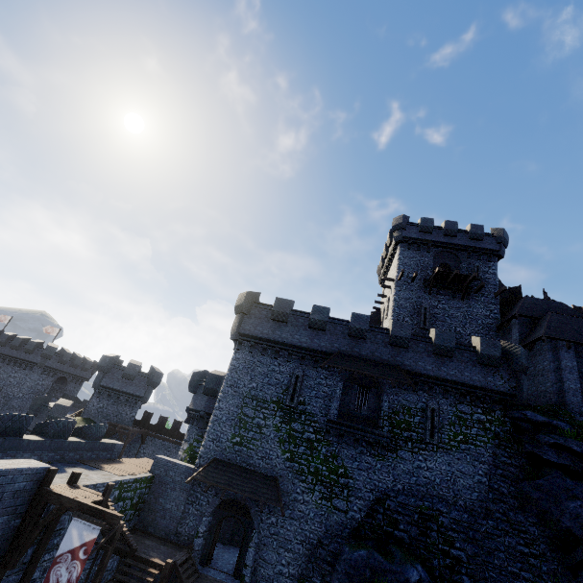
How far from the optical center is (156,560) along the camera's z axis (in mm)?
15540

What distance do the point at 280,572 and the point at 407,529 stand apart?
7536mm

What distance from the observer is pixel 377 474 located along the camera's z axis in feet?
63.0

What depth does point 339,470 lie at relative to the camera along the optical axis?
19.5 metres

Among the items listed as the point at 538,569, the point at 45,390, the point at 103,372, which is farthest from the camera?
the point at 45,390

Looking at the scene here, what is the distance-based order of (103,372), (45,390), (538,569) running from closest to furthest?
(538,569), (103,372), (45,390)

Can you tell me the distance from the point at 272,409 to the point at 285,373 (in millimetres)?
2648

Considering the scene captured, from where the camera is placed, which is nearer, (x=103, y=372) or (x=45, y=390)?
(x=103, y=372)

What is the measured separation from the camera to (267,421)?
21116 millimetres

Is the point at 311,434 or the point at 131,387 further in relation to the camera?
the point at 131,387

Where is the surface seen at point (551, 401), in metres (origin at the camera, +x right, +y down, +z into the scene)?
(17.21, 7.34, 20.37)

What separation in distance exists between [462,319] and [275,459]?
69.2 feet

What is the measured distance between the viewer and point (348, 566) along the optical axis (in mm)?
15569

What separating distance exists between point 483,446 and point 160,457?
68.3 feet

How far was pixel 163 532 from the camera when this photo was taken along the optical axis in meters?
18.6

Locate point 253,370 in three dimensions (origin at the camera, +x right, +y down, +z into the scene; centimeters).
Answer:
(-284, 586, 2278)

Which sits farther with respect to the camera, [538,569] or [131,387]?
[131,387]

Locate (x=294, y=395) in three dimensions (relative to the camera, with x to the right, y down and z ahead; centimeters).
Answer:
(20, 732, 2165)

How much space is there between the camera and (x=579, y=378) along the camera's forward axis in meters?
20.7

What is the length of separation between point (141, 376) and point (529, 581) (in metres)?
36.4

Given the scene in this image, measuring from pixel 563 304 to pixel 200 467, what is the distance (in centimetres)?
3281

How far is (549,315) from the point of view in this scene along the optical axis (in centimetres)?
2401

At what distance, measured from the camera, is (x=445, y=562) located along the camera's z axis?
1656cm
